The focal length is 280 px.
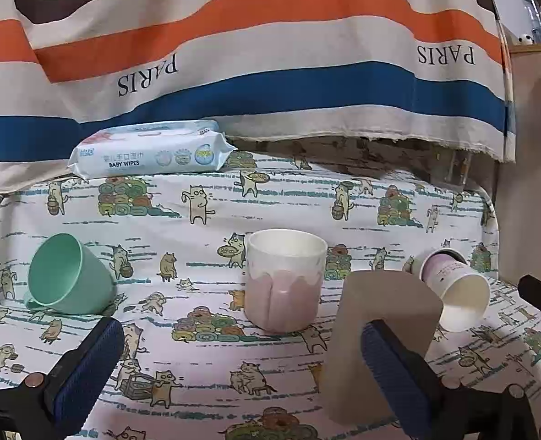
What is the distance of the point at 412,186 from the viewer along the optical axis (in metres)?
0.422

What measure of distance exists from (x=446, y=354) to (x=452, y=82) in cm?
41.5

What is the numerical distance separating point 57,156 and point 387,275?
1.411 ft

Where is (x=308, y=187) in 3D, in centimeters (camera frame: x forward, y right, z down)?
(37.5, 5.2, -4.3)

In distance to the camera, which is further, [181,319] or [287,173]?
[287,173]

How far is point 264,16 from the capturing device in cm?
33.4

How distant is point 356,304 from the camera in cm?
16.1

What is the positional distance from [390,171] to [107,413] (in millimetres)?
554

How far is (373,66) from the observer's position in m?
0.331

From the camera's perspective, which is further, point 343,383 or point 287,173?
point 287,173

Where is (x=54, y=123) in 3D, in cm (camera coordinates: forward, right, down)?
(29.6, -30.0, -14.4)

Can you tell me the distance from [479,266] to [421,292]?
0.495m

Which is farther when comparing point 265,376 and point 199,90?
point 199,90

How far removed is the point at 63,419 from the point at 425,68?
0.586m

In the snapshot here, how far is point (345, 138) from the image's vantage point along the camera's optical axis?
1.765ft

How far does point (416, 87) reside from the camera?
0.402 meters

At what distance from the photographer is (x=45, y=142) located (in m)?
0.291

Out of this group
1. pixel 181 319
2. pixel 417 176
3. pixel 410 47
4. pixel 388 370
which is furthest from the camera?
pixel 417 176

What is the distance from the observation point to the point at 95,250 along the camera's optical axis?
326mm

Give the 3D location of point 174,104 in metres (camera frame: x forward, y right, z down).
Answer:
(0.391, -0.143, -0.180)

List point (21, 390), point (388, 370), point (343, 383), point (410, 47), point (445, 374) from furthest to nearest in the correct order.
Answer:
1. point (410, 47)
2. point (445, 374)
3. point (343, 383)
4. point (388, 370)
5. point (21, 390)

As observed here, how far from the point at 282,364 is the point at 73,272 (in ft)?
0.885

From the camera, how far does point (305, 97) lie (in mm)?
386
